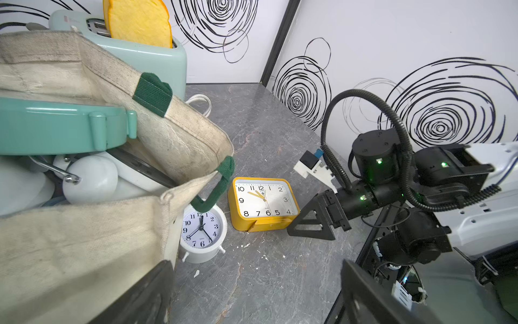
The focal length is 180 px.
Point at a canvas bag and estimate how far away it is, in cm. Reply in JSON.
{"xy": [76, 253], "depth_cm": 10.3}
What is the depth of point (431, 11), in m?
0.495
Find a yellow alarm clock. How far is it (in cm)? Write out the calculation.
Location: (261, 198)
Edges: (229, 204), (297, 204)
Size in pixels = 297 - 229 = 68 px
True size ≈ 15.6 cm
Distance = focal length · true size / size in pixels = 180 · 15.6 / 68 = 41.3 cm
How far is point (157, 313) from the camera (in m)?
0.081
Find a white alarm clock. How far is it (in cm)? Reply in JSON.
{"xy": [204, 226], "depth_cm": 31.0}
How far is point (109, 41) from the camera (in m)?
0.321
